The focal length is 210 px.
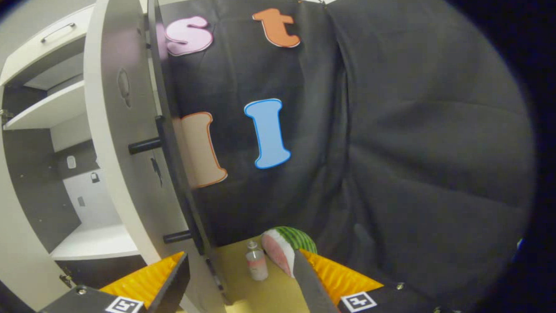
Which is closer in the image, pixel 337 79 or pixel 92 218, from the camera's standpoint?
pixel 92 218

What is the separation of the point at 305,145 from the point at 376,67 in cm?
49.5

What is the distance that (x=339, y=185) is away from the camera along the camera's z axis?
0.937m

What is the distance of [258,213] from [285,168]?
0.244m

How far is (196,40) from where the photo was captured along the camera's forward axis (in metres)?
0.606

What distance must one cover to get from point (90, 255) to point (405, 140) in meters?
1.103

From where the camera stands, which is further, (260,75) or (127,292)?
(260,75)

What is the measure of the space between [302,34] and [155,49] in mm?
701

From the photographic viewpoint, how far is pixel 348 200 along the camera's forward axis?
952mm

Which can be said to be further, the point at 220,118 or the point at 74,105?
the point at 220,118

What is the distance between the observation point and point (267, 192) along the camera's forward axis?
32.01 inches

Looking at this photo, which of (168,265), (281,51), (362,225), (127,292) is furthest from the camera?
(362,225)

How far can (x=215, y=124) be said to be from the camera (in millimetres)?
688

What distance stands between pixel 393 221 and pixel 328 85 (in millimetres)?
701

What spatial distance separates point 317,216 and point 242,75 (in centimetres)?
79.2

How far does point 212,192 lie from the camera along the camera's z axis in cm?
72.4

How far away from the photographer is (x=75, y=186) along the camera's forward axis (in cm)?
41.0

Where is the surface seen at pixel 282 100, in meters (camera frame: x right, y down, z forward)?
(0.026, -0.253, 0.769)

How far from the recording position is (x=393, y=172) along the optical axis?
0.694 m

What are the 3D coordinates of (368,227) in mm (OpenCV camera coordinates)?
(490, 398, 908)

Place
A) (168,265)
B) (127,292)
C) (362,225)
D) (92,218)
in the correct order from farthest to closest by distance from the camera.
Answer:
(362,225) → (92,218) → (168,265) → (127,292)

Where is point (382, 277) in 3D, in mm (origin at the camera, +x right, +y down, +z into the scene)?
(616, 699, 779)

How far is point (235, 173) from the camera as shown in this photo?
2.452 ft
